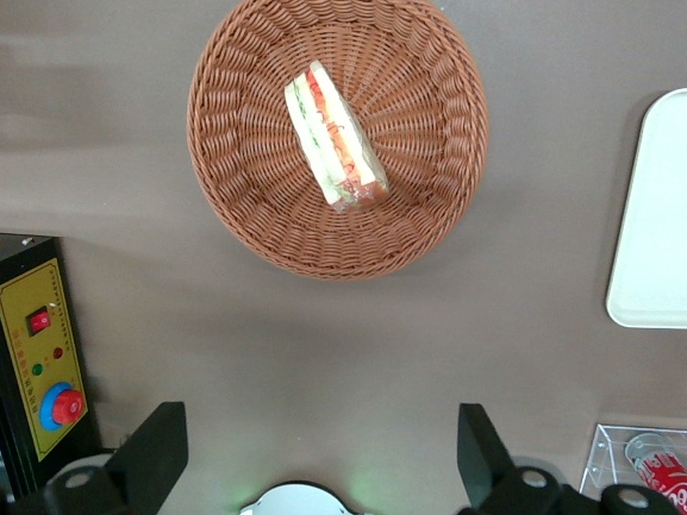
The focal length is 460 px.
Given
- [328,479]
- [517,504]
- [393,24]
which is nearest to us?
[517,504]

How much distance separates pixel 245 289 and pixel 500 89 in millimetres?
369

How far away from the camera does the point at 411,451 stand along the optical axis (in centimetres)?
63.8

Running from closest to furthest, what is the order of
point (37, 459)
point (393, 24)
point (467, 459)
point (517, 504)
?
point (517, 504) → point (467, 459) → point (393, 24) → point (37, 459)

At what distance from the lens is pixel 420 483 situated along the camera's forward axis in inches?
25.86

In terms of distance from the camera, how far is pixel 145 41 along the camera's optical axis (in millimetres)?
488

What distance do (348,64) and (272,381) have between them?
1.330 ft

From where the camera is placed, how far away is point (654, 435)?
57.9 centimetres

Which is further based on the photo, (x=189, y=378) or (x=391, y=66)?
(x=189, y=378)

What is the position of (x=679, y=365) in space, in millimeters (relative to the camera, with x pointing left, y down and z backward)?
(-415, 134, -550)

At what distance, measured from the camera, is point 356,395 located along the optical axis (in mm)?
615

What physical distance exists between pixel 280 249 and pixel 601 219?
35.6cm

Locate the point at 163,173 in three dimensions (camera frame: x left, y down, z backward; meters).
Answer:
(0.205, -0.097, -0.536)

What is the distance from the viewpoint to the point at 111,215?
561 mm

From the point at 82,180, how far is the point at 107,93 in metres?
0.11

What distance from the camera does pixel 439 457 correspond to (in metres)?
0.64

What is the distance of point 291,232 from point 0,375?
0.34 meters

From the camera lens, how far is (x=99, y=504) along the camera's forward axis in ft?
0.32

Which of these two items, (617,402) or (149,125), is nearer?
(149,125)

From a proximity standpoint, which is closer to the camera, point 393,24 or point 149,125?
point 393,24

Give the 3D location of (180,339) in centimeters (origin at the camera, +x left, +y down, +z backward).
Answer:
(21.4, 10.8, -61.3)

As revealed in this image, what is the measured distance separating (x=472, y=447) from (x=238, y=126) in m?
0.44

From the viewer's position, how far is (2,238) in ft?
1.84
